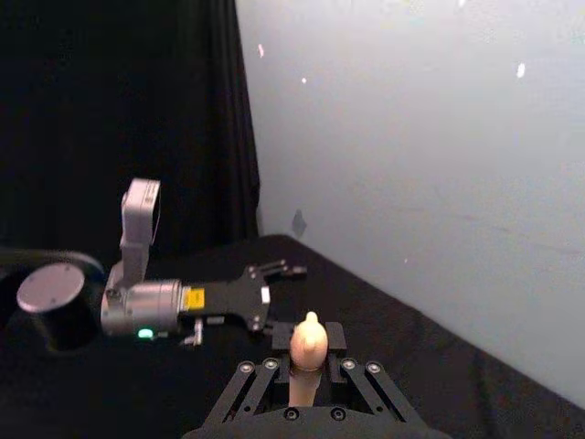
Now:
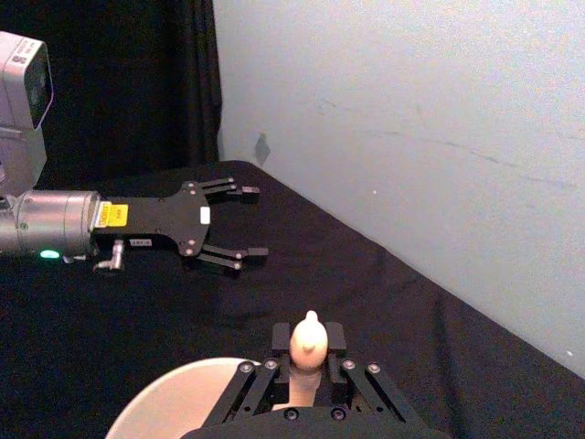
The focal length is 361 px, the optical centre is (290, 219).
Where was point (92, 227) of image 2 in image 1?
[178, 309]
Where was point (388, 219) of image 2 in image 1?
[421, 285]
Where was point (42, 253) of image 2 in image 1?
[140, 332]
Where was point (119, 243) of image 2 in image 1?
[199, 322]
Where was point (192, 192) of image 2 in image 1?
[253, 275]
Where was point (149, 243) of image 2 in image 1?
[222, 320]
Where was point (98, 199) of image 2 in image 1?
[180, 285]
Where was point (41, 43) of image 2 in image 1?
[159, 185]
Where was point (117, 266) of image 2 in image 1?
[199, 342]
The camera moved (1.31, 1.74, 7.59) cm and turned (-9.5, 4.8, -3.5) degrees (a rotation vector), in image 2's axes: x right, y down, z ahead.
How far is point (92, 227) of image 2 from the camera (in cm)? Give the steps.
Match in image 1: (178, 309)
Lens distortion: small
With the camera's turn undone = (178, 309) rotated by (9.5, -4.8, 3.5) degrees = (144, 241)
Parallax in x = 144 - 92 = 52 px
Pixels from centre = 144 - 290 = -146 px
Depth = (focal length · move right - pixels from centre · move ahead) / parallax = (361 · 1.31 - (-146) · 7.59) / 52 = (472.91 - (-1108.14)) / 52 = 1581.05 / 52 = 30.4 cm
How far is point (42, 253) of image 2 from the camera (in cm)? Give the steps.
Match in image 1: (140, 332)
Lens distortion: small
With the camera's turn undone = (140, 332) rotated by (9.5, -4.8, 3.5) degrees = (104, 262)
Parallax in x = 104 - 42 = 62 px
Pixels from centre = 104 - 290 = -186 px
Depth = (focal length · move right - pixels from centre · move ahead) / parallax = (361 · 1.31 - (-186) · 7.59) / 62 = (472.91 - (-1411.74)) / 62 = 1884.65 / 62 = 30.4 cm
